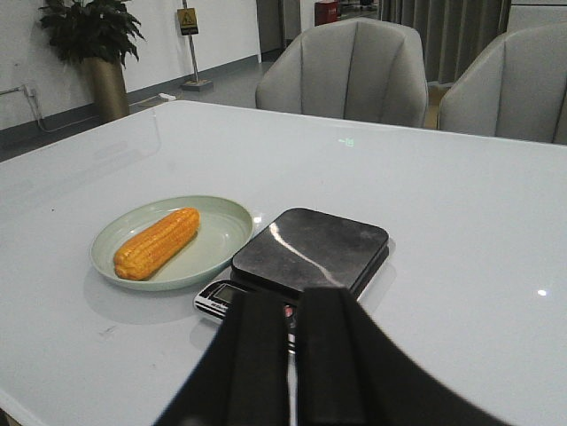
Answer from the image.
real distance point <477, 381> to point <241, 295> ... 32.0 centimeters.
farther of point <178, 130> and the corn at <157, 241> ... Point <178, 130>.
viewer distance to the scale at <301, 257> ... 46.0 centimeters.
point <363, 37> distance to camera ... 121.1 centimeters.
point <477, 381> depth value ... 36.1 centimeters.
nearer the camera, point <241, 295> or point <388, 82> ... Point <241, 295>.
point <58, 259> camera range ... 55.9 centimeters.
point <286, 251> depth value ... 47.2 centimeters.
